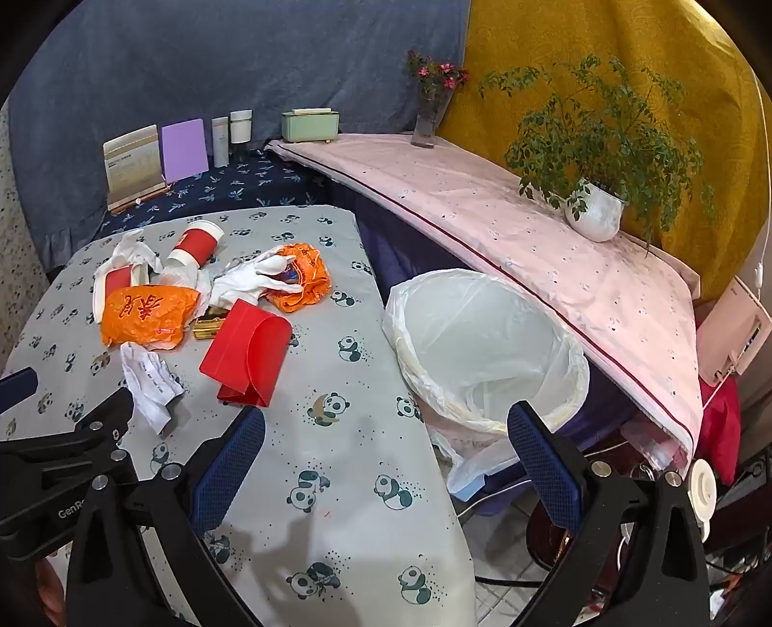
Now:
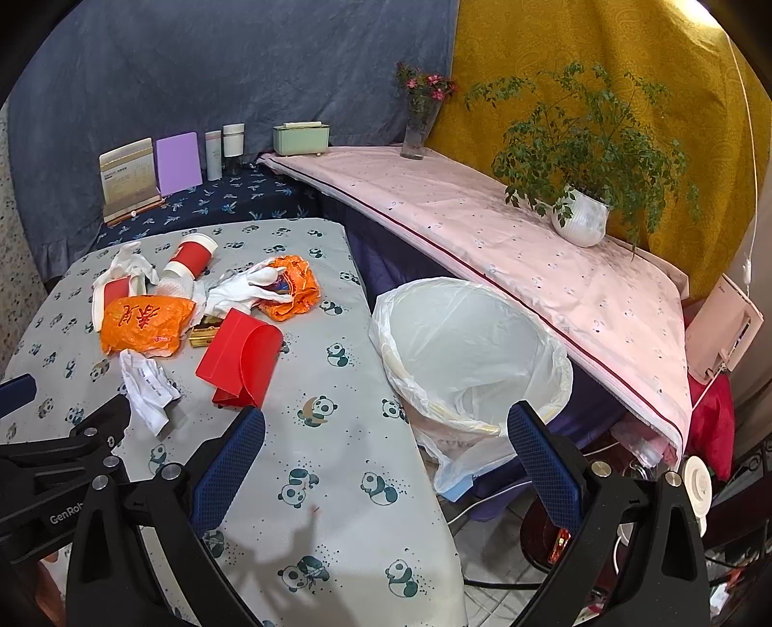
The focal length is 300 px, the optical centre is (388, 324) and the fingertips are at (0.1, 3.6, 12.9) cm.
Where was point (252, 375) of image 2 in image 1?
[259, 370]
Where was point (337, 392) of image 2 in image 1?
[348, 389]
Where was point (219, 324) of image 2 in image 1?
[224, 316]
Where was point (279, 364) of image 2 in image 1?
[287, 358]
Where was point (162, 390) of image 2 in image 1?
[164, 386]
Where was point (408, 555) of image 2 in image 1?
[422, 561]
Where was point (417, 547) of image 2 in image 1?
[431, 552]
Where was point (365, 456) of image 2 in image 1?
[378, 457]
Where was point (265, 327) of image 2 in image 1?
[273, 319]
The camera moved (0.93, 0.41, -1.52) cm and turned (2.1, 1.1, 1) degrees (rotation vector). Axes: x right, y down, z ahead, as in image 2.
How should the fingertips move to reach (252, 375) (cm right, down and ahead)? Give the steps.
Match in image 1: (259, 370)
Lens distortion: small
With the camera's turn undone = (259, 370) rotated by (-2.1, -1.1, -1) degrees = (252, 384)
Disparity in y = 384 − 375 = 9 px, too small to triangulate
Depth by eye ≈ 25.6 cm
Right of the camera ≈ -12.6 cm
Down from the camera ≈ 4.7 cm
Offset = (right, down, depth) − fingertips = (-12.6, 4.7, 25.6) − (0.1, 3.6, 12.9) = (-12.7, 1.1, 12.7) cm
Between the fingers? no
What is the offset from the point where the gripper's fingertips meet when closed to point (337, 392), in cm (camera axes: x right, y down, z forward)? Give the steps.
Match in image 1: (348, 389)
Lens distortion: too large to triangulate
Depth by eye ≈ 28.3 cm
Right of the camera ≈ -5.0 cm
Down from the camera ≈ 6.6 cm
Offset = (right, down, depth) − fingertips = (-5.0, 6.6, 28.3) − (0.1, 3.6, 12.9) = (-5.1, 3.0, 15.4) cm
Between the fingers? no
